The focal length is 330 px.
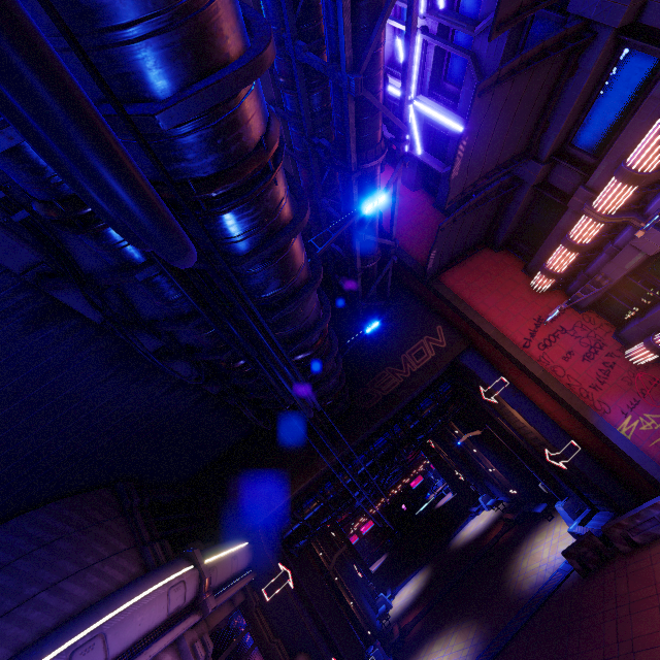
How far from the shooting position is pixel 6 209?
4.02 meters

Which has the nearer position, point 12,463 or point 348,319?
point 12,463

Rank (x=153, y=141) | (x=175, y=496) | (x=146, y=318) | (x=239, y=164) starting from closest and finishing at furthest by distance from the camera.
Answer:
1. (x=153, y=141)
2. (x=239, y=164)
3. (x=146, y=318)
4. (x=175, y=496)

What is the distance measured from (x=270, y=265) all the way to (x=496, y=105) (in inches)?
358

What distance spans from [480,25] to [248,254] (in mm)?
12735

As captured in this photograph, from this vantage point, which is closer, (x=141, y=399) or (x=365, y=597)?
(x=141, y=399)

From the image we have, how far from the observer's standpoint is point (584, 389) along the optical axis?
44.5ft

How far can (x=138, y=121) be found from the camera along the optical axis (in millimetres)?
2670

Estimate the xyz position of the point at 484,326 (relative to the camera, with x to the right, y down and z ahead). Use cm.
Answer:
(703, -16, 1505)

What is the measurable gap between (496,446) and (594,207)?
1609cm

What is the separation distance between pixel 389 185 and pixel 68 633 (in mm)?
14082

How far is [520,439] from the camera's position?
16.9 m

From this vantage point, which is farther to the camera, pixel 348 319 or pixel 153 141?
pixel 348 319

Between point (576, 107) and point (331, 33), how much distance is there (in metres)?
8.61

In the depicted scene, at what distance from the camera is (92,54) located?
7.96ft

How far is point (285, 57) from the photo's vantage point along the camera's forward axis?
9391 mm

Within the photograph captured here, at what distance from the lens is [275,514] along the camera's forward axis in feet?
54.2

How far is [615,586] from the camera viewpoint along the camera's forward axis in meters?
11.2

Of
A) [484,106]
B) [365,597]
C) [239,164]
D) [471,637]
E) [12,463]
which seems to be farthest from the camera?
[365,597]

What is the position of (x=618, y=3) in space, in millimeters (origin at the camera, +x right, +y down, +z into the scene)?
(7308, -8276, 8367)

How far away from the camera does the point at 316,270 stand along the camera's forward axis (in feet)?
19.9

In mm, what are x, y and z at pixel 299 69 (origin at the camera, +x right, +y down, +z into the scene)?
(-816, -6984, 8852)

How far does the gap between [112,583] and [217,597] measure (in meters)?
3.27
